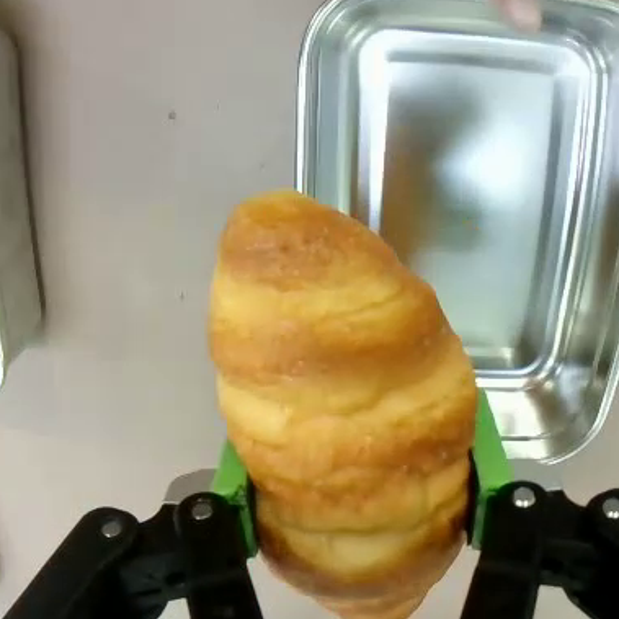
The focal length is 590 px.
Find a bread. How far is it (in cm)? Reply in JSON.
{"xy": [348, 386], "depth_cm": 10.8}
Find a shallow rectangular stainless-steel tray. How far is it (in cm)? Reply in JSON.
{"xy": [497, 149], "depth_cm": 23.9}
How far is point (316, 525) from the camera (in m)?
0.109
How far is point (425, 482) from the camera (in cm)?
11.1
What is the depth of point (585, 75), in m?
0.221
